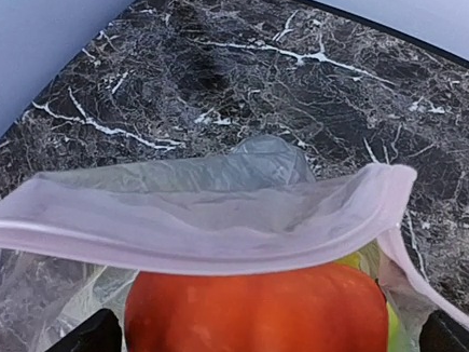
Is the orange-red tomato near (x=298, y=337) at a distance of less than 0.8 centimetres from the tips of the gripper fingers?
No.
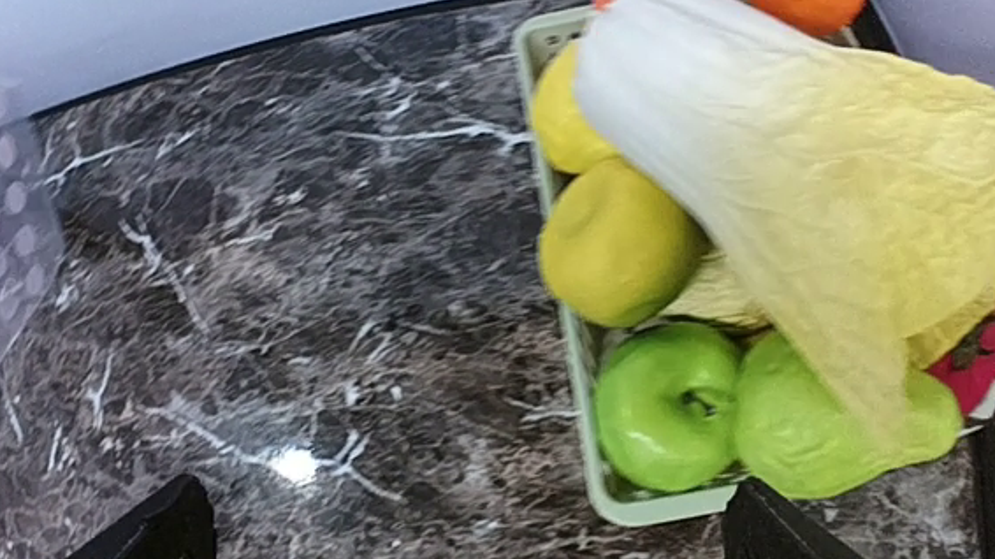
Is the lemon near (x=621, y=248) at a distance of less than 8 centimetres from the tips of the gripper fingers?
No.
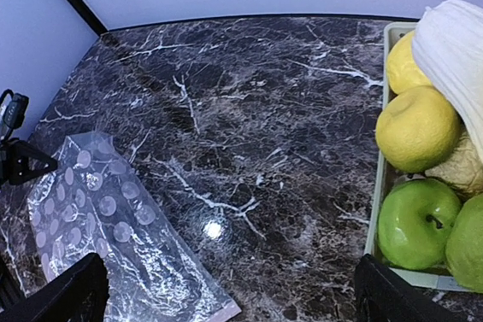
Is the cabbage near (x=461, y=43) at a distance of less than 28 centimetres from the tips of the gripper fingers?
Yes.
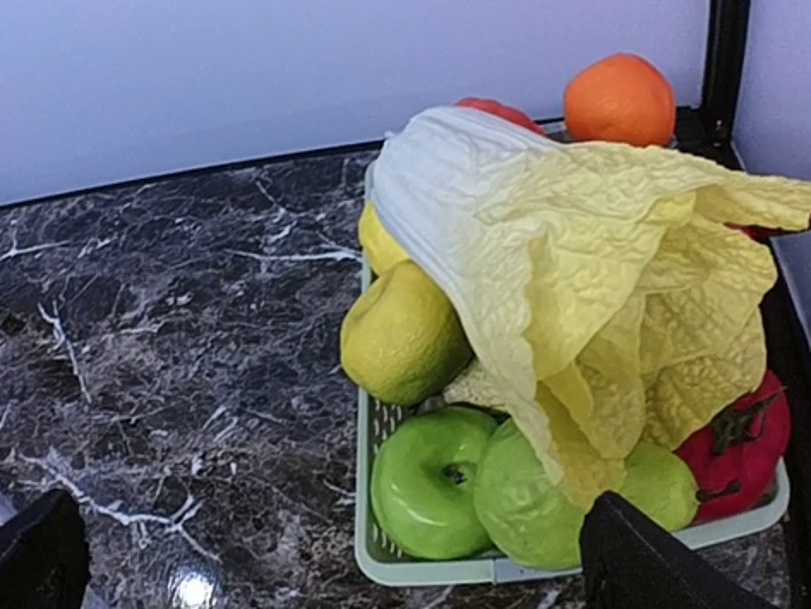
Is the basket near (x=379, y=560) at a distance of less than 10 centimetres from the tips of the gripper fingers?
No.
